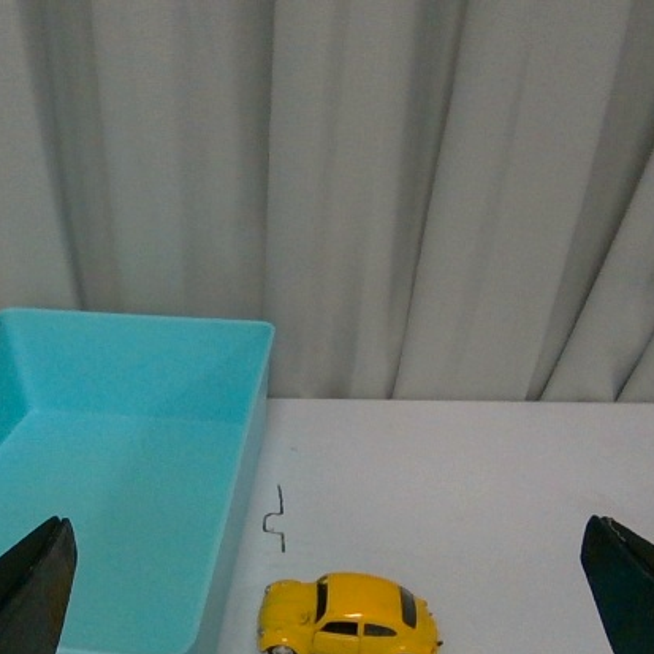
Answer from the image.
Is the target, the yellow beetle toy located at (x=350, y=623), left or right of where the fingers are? Right.
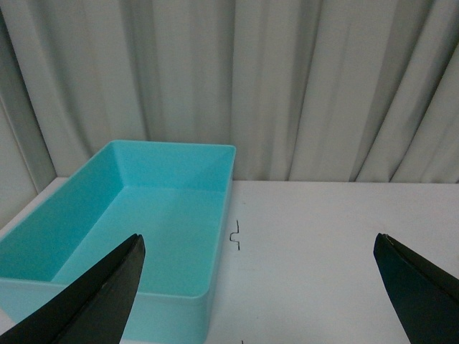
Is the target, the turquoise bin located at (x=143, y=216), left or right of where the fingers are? Left.
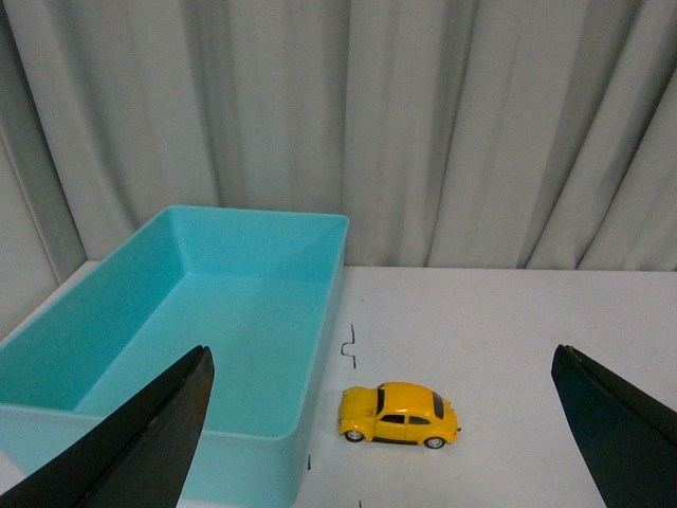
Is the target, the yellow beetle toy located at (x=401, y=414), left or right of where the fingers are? Right.
